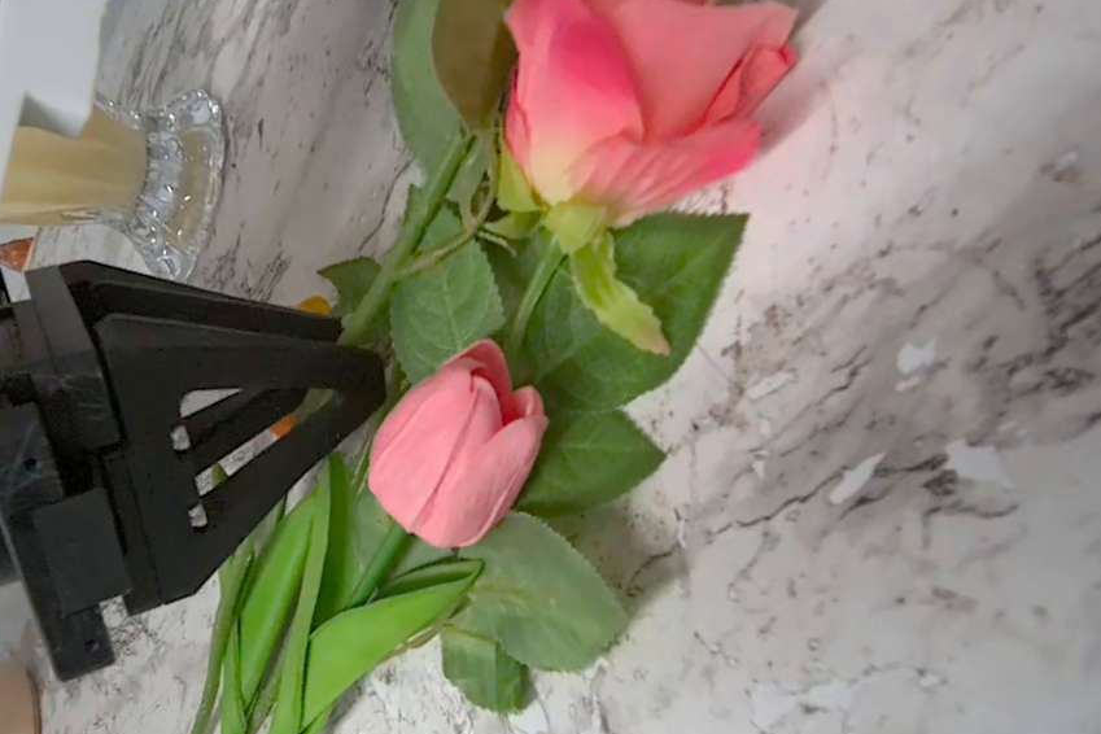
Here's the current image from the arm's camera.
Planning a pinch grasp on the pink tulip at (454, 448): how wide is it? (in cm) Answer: 4
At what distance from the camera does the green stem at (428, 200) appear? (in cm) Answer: 21
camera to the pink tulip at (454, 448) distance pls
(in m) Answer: 0.20
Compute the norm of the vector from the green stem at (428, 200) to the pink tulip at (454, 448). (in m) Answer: 0.06
